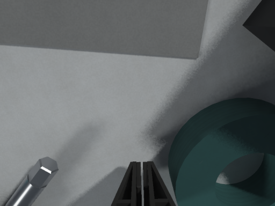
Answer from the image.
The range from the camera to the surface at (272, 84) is 0.10 m.
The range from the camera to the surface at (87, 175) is 0.11 m.
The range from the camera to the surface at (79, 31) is 0.09 m.
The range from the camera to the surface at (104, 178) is 0.12 m.
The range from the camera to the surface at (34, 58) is 0.09 m.
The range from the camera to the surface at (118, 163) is 0.11 m.
